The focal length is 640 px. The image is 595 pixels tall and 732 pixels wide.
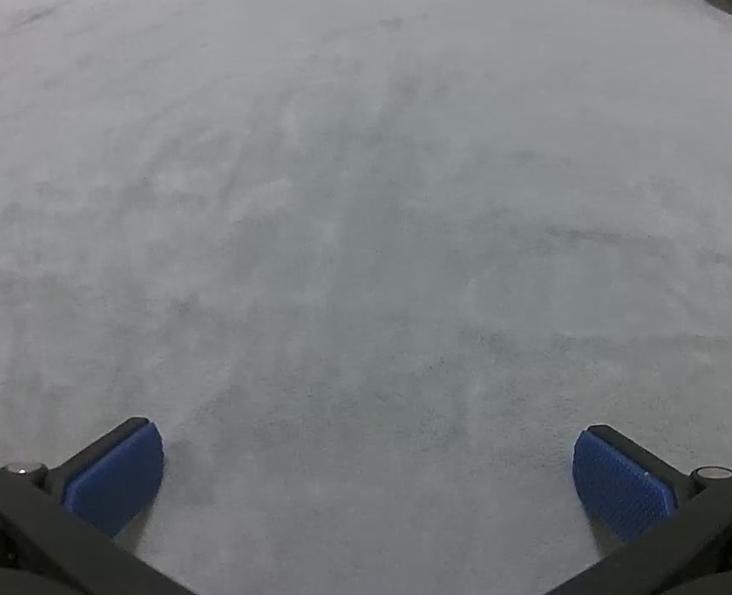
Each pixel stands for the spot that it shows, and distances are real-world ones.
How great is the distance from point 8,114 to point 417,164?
0.227 m

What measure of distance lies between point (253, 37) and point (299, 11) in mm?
83

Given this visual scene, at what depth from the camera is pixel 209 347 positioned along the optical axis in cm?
16.7

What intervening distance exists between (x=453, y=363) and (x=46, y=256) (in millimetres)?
138

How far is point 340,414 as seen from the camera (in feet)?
0.487

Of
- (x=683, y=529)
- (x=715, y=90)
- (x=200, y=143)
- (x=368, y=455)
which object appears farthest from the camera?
(x=715, y=90)

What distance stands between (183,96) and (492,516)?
0.269 meters

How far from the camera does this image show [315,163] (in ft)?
0.836

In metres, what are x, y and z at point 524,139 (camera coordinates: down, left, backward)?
(-0.075, -0.075, -0.287)

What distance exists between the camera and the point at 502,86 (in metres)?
0.347

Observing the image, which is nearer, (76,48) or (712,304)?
(712,304)

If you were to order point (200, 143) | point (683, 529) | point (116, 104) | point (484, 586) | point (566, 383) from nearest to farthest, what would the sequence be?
point (683, 529), point (484, 586), point (566, 383), point (200, 143), point (116, 104)

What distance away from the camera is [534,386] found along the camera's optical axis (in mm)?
159

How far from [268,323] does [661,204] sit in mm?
174

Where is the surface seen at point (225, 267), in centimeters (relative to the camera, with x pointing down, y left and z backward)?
(-0.9, 4.4, -19.6)

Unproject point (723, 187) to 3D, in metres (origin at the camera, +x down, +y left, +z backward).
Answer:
(-0.052, -0.171, -0.266)

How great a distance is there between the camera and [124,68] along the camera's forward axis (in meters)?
0.354

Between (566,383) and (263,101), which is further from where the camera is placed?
(263,101)

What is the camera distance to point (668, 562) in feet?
0.230

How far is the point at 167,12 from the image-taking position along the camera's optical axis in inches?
18.87

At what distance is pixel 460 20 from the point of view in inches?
18.70

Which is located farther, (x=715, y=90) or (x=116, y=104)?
(x=715, y=90)

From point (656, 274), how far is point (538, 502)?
0.109 meters
